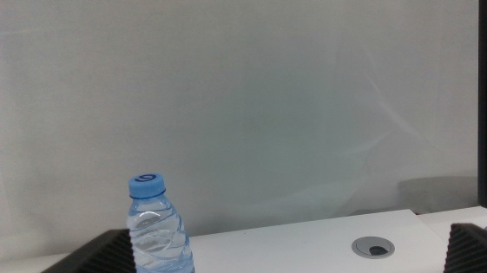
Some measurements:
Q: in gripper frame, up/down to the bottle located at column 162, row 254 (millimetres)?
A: Down: 137 mm.
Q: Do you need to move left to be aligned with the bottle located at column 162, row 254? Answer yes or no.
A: Yes.
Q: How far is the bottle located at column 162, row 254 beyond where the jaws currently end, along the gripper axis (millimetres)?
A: About 194 mm.
